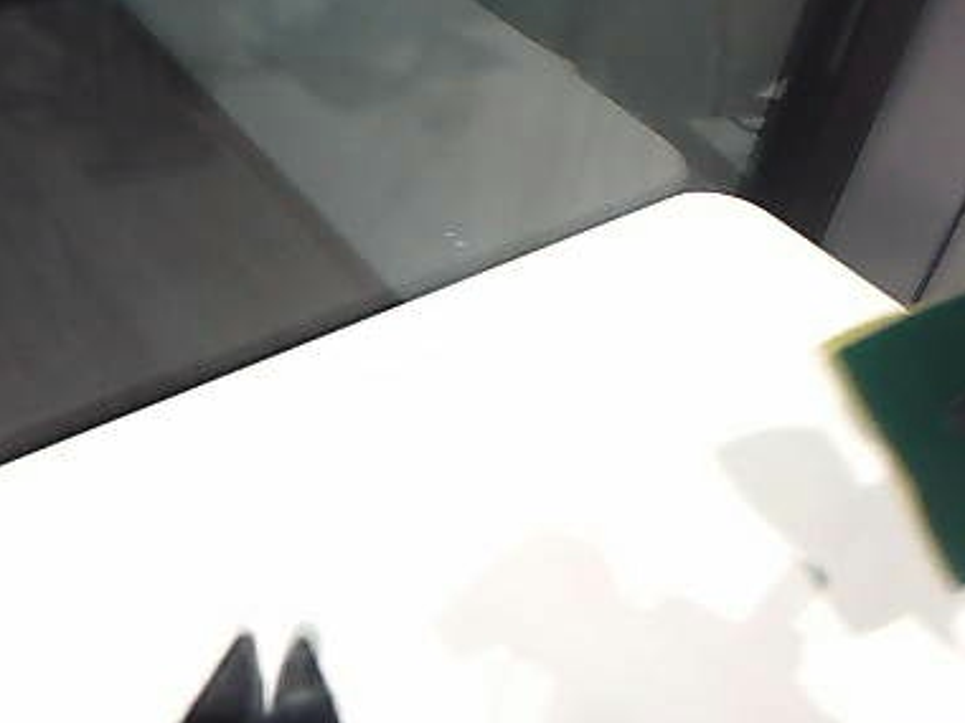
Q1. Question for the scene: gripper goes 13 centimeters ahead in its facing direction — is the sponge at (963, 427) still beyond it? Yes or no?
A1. yes

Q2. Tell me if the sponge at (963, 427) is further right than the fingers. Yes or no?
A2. yes

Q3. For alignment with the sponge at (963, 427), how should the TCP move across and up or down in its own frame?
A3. 23.4 centimeters right, 21.2 centimeters down

